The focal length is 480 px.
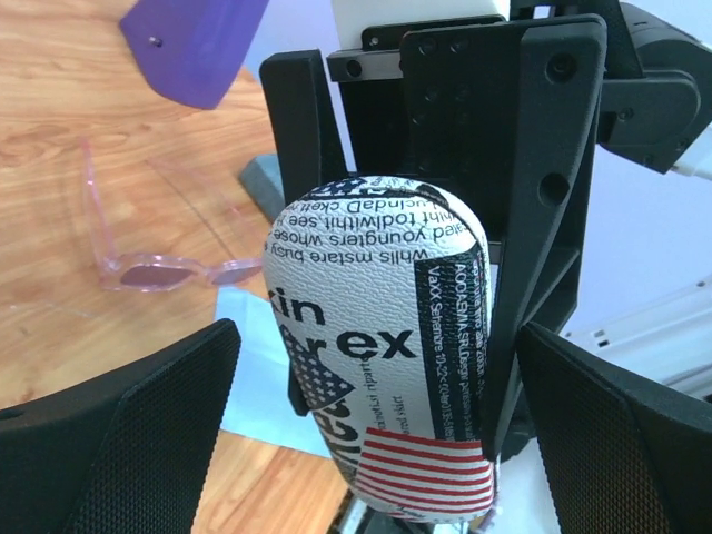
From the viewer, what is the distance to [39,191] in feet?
1.161

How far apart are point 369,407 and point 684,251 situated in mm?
646

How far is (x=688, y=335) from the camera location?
1.138 feet

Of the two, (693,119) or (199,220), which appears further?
(199,220)

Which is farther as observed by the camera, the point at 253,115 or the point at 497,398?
the point at 253,115

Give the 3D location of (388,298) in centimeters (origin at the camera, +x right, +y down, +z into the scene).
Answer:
(0.8, 0.8, 11.8)

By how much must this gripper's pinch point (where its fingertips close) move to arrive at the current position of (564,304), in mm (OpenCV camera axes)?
(72, -6, 27)

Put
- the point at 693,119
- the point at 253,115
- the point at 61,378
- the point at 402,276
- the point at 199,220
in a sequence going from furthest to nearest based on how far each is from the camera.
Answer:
the point at 253,115 → the point at 199,220 → the point at 61,378 → the point at 693,119 → the point at 402,276

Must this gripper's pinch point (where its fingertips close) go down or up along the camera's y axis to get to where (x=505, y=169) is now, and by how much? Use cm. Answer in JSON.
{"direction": "up", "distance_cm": 5.4}

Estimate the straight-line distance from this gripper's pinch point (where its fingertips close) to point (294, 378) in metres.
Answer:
0.031

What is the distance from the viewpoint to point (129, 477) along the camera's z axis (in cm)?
8.8

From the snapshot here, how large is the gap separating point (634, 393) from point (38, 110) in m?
0.460

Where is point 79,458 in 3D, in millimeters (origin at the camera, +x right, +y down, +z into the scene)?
(-42, 29, 74)

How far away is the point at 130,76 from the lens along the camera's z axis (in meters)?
0.501

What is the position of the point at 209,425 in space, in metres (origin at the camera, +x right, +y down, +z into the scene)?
(-0.039, 0.042, 0.129)

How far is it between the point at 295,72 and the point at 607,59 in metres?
0.140

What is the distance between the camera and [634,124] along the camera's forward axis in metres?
0.213

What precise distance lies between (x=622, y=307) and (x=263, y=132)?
557mm

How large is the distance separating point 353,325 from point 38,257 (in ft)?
0.958

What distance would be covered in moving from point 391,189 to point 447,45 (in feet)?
0.206

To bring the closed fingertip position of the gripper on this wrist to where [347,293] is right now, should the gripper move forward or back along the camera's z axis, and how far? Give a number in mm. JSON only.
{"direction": "back", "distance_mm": 29}

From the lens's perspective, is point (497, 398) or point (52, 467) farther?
point (497, 398)

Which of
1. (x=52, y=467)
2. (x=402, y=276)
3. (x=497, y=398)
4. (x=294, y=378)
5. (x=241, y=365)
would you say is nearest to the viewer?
(x=52, y=467)

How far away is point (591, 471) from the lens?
97 mm

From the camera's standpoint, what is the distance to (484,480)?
15.6 centimetres

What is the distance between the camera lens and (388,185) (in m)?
0.118

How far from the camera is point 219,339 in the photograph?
0.136 metres
